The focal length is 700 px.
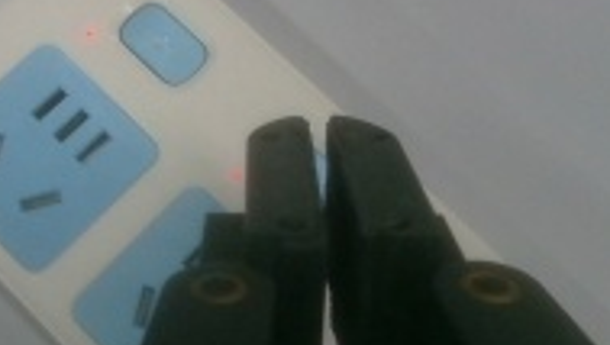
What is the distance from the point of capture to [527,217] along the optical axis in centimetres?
17.7

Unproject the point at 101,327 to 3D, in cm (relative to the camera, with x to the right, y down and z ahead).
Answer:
(-3.8, 2.9, 13.0)

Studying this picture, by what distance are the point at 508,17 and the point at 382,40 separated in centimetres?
3.5

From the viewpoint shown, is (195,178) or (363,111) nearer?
(195,178)

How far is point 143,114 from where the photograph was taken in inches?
5.44

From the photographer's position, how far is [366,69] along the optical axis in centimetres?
17.9

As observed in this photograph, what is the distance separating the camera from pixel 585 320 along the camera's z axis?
0.175 meters

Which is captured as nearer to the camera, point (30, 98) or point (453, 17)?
point (30, 98)

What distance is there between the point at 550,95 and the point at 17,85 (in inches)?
5.10

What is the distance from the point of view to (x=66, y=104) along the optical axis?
0.136 metres

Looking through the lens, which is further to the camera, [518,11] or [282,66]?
[518,11]

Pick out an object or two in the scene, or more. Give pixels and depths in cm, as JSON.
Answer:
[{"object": "power strip", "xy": [56, 130], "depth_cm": 13.5}]

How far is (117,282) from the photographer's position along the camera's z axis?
13.2 centimetres

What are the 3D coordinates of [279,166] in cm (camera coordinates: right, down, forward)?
(-0.4, -0.1, 9.2)

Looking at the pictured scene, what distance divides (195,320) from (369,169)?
3.3cm

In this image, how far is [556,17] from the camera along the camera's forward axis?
0.189 meters

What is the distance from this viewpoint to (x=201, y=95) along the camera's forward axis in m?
0.141

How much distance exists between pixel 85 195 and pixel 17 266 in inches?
0.71
